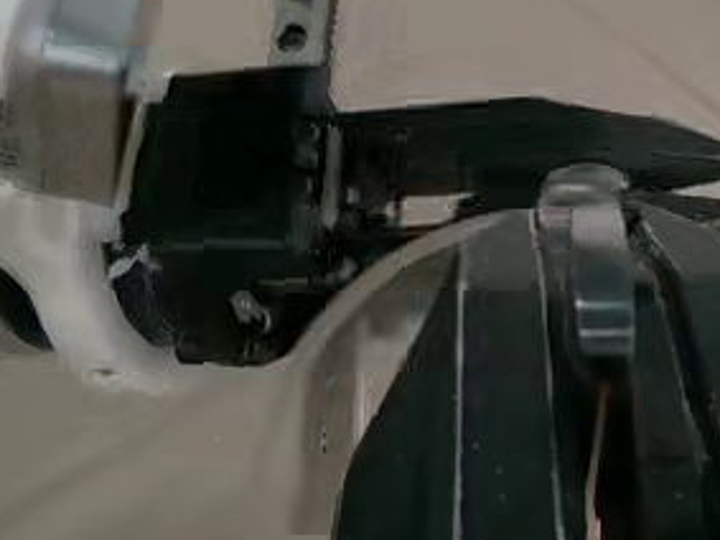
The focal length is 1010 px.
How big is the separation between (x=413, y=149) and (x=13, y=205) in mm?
66

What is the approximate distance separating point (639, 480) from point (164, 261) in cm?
12.0

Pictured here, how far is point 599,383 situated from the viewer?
0.07 metres

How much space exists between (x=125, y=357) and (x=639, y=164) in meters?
0.10

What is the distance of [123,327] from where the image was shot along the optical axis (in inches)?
7.10

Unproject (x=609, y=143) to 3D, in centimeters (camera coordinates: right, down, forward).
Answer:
(4.4, -2.2, 17.5)

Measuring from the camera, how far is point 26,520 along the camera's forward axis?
0.27m

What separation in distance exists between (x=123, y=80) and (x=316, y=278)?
0.05m

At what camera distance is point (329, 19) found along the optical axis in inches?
7.15

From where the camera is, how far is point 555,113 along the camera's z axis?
17.5cm

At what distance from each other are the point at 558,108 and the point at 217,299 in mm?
68

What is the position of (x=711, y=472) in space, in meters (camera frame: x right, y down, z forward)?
(0.021, 0.012, 0.061)

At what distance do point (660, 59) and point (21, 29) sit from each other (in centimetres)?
25.5

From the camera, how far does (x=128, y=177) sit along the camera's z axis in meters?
0.17

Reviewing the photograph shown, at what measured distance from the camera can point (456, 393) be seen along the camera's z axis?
6.7cm

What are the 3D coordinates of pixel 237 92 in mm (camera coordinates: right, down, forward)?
(-20, -30, 171)

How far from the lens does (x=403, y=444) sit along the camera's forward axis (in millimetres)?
66

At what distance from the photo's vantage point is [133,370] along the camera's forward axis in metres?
0.19
